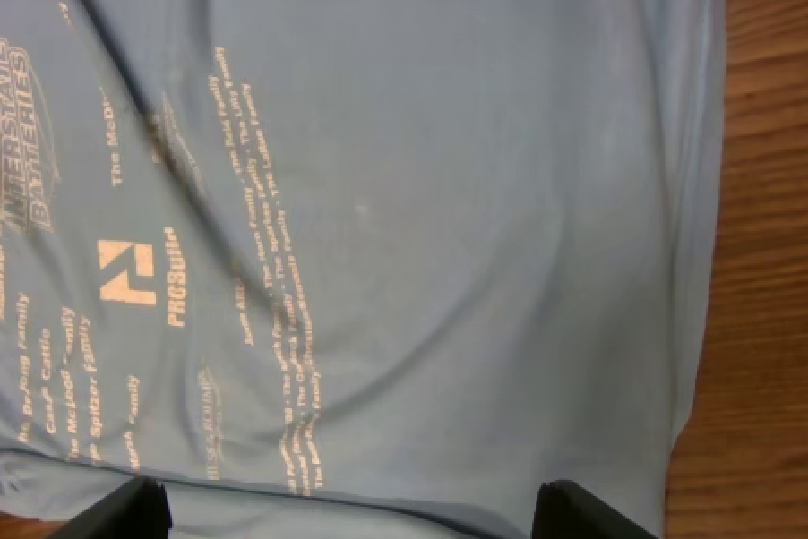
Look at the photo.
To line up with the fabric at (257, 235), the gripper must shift left.
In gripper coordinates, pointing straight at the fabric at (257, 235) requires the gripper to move down.
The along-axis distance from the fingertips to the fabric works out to 230mm.
